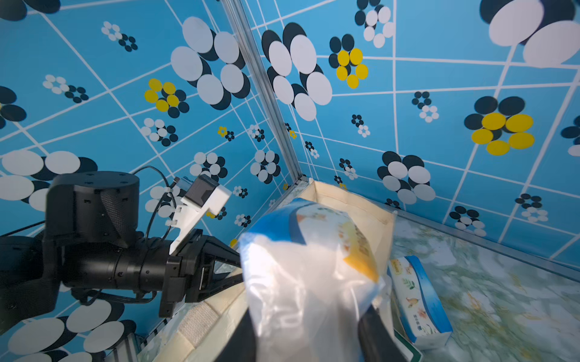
1. Q: distance between the spot at pixel (181, 42) and the spot at pixel (166, 202) in m? Number only.
0.419
2. Give me the range from the camera to the spot at pixel (387, 140). Report lengths in m. Number only.
0.542
3. The spot at pixel (65, 21) — depth in m? Number only.
0.391
4. In this image, which is closer: the spot at pixel (119, 131) or the spot at pixel (166, 202)?
spot at pixel (119, 131)
